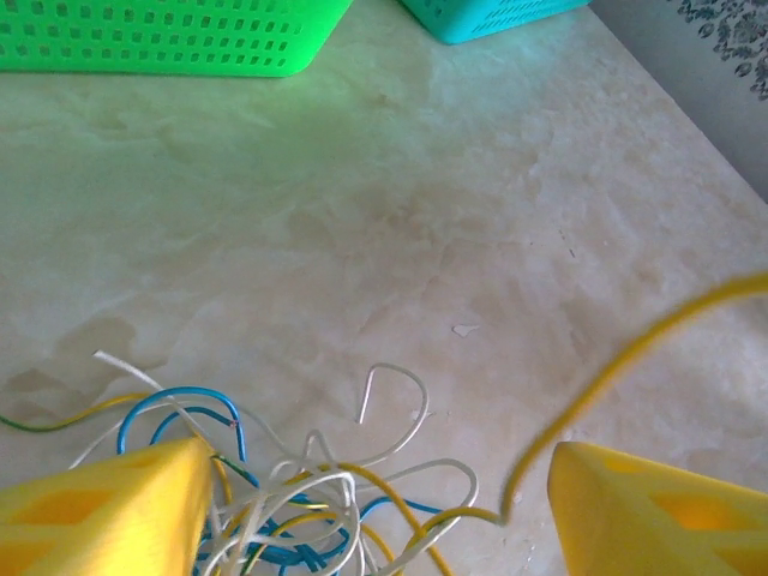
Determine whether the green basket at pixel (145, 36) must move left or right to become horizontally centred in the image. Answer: Right
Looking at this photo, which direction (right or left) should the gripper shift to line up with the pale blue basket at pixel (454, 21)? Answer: Right
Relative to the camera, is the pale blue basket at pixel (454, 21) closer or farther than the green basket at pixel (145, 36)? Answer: Farther
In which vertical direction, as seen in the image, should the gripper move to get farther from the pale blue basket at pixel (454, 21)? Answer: Down
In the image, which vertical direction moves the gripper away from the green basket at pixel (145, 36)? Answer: Down
